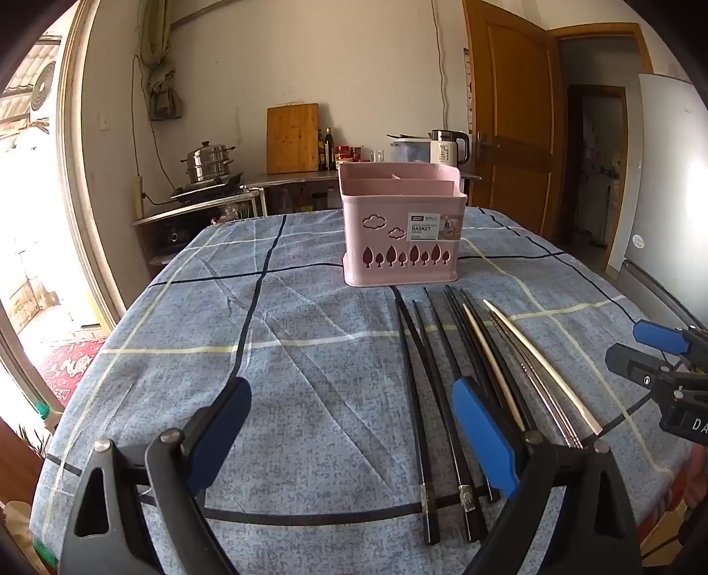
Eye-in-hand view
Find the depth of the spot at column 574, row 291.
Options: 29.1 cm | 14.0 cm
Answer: 29.1 cm
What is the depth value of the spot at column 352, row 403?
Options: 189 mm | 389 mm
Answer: 189 mm
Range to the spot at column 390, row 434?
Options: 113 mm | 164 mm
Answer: 164 mm
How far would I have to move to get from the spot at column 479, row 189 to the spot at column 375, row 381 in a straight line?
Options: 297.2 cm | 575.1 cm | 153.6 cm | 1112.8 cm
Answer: 153.6 cm
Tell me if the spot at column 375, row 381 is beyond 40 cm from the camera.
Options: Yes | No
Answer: No
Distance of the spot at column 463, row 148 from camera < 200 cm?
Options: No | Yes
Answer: Yes
